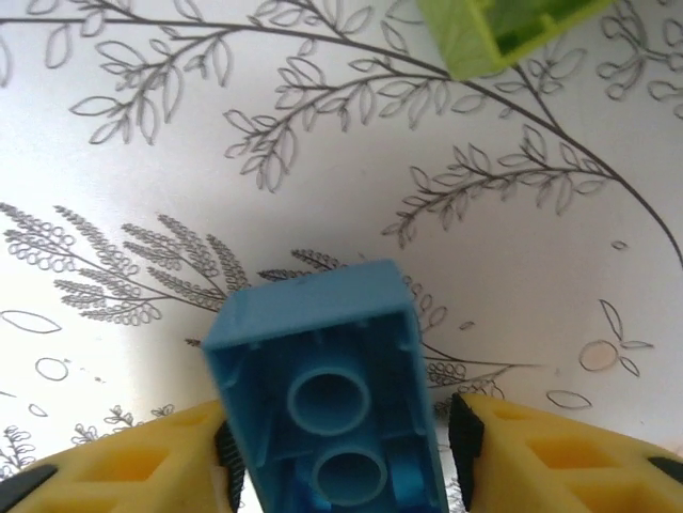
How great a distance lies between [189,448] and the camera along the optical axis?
67 mm

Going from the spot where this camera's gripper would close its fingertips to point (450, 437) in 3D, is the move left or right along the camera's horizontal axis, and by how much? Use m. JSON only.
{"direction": "right", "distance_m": 0.023}

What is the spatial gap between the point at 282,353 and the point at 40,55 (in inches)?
2.52

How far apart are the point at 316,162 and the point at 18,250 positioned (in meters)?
0.059

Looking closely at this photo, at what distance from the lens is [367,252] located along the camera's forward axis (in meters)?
0.081

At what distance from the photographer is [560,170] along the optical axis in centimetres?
7.8

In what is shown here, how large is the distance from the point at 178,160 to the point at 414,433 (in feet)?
0.213

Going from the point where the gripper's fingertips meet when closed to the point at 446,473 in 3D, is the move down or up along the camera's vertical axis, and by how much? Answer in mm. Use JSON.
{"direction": "down", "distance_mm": 17}

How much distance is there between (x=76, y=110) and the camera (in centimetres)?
7.1

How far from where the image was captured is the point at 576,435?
0.070m

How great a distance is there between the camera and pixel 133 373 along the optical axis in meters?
0.088

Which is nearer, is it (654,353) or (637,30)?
(637,30)

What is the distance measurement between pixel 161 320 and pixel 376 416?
0.153 ft

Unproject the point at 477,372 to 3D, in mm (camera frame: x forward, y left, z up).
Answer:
(91, -29, -25)

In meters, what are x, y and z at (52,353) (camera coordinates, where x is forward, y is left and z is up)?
(0.086, 0.061, -0.020)

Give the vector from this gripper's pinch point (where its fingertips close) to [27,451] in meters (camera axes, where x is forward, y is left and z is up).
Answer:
(0.000, 0.073, -0.009)

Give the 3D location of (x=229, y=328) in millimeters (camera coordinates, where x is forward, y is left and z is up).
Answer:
(65, 18, -11)

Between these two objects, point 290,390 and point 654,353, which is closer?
point 290,390

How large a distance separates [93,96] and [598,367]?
0.114m

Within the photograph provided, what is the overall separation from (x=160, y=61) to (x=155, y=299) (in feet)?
0.144

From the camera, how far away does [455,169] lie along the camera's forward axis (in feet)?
0.252

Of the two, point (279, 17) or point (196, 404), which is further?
point (196, 404)

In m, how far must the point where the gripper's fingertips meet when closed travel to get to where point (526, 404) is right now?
0.040

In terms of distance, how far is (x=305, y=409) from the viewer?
0.069 meters

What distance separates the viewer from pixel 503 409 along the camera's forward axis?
0.080 meters
